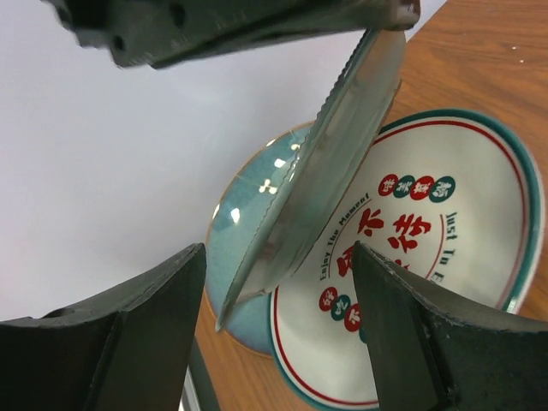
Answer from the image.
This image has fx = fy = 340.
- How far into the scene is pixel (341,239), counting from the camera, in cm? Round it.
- 26 centimeters
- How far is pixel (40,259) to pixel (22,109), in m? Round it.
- 0.16 meters
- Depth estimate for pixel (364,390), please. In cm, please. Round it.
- 16 centimeters
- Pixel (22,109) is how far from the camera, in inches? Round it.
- 10 inches
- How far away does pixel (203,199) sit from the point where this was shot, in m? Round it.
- 0.39 meters
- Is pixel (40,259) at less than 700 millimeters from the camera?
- yep
